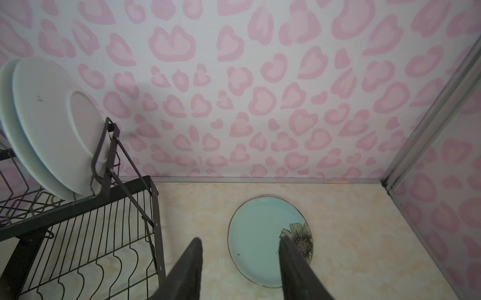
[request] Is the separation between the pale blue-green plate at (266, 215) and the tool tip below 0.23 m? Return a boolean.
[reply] False
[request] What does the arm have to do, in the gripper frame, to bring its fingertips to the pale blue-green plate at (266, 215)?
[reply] Right 0.073 m, down 0.261 m, forward 0.273 m
